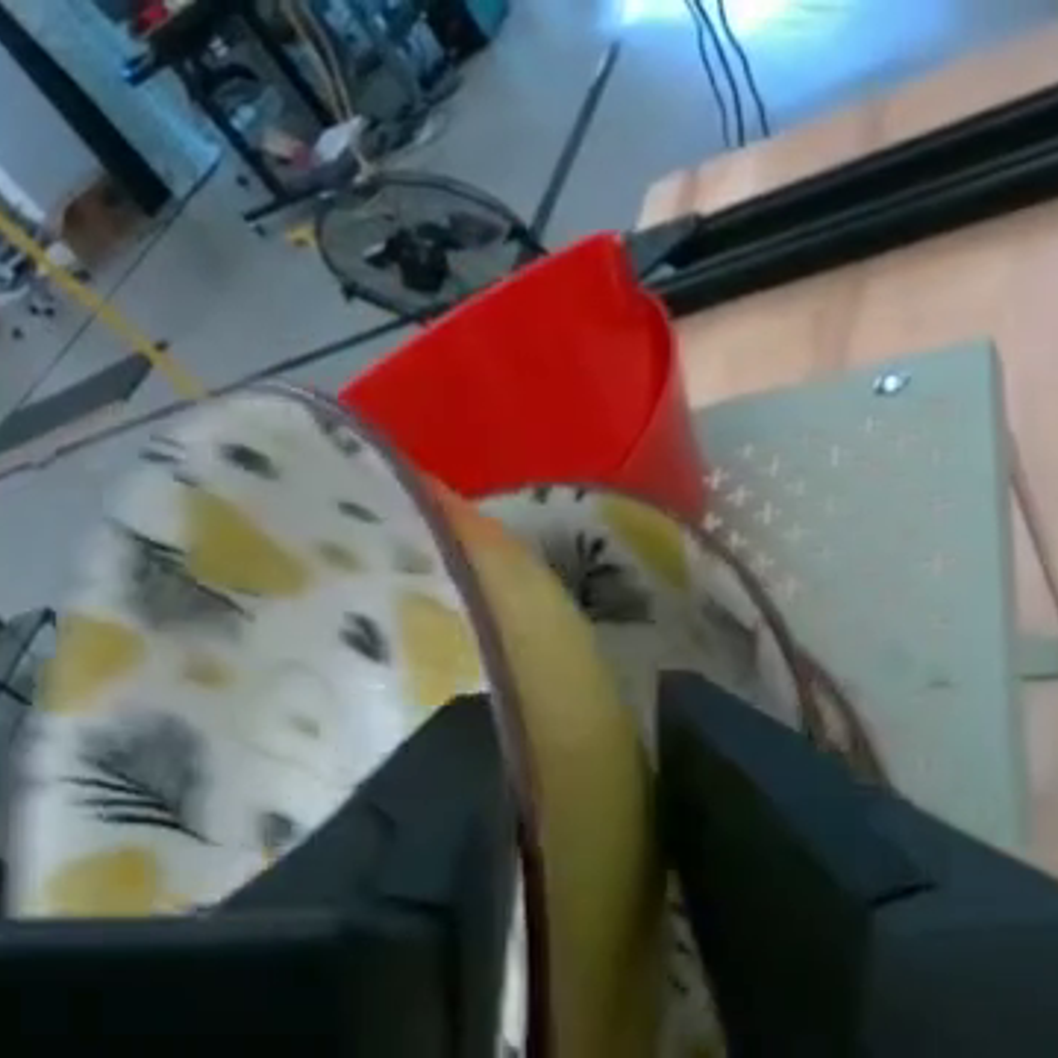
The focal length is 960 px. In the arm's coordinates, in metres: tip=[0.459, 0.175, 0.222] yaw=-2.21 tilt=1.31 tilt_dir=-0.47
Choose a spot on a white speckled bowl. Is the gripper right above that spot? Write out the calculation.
White speckled bowl: at (230, 662)
Where the gripper would land: (574, 704)
Gap right in the image ~ -0.057 m
Gap up in the image ~ 0.033 m
Image right, in the arm's axes = (cos(yaw), sin(yaw)) = (cos(-2.21), sin(-2.21)) = (-0.597, -0.803)
Image up, in the arm's axes = (-sin(yaw), cos(yaw)) = (0.803, -0.597)
Move = gap right * image right + gap up * image up = -0.057 * (-0.597, -0.803) + 0.033 * (0.803, -0.597) = (0.061, 0.026) m
Target = tip + move = (0.459, 0.175) + (0.061, 0.026) = (0.520, 0.201) m
Length of the move = sqrt(0.061**2 + 0.026**2) = 0.066 m
Lined up (within 0.02 m)? 0.066 >= 0.02, so no
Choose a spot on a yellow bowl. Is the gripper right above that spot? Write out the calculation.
Yellow bowl: at (574, 771)
Where the gripper would land: (574, 704)
Gap right in the image ~ 0.006 m
Gap up in the image ~ -0.021 m
Image right, in the arm's axes = (cos(yaw), sin(yaw)) = (cos(-2.21), sin(-2.21)) = (-0.597, -0.803)
Image up, in the arm's axes = (-sin(yaw), cos(yaw)) = (0.803, -0.597)
Move = gap right * image right + gap up * image up = 0.006 * (-0.597, -0.803) + (-0.021) * (0.803, -0.597) = (-0.020, 0.008) m
Target = tip + move = (0.459, 0.175) + (-0.020, 0.008) = (0.439, 0.183) m
Length of the move = sqrt((-0.020)**2 + 0.008**2) = 0.022 m
Lined up (within 0.02 m)? 0.022 >= 0.02, so no
